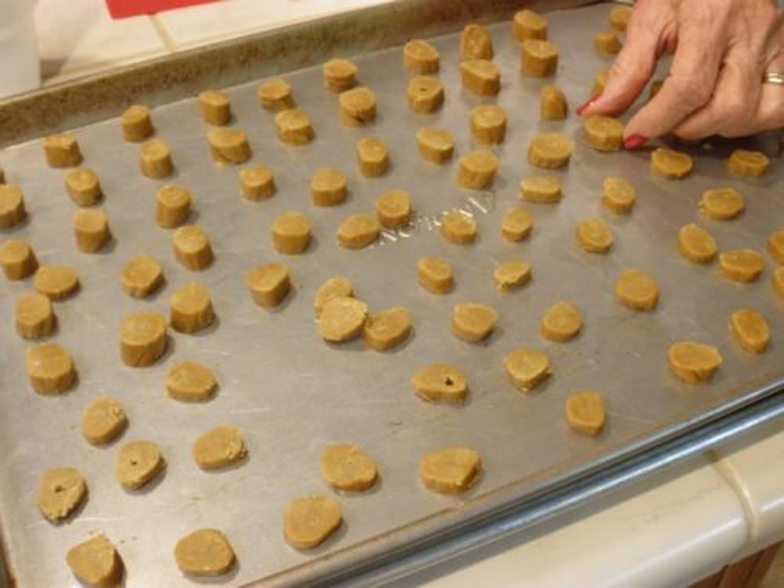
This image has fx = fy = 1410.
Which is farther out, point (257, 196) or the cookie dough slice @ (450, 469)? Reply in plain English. That would be point (257, 196).
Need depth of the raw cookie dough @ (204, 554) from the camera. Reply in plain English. Maybe 22.7 inches.
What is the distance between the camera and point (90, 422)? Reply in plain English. Depth: 24.7 inches.
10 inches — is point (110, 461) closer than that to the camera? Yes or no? no
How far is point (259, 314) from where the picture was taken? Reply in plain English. It's roughly 27.1 inches from the lens.
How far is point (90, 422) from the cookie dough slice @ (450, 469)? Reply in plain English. Estimated: 6.4 inches.
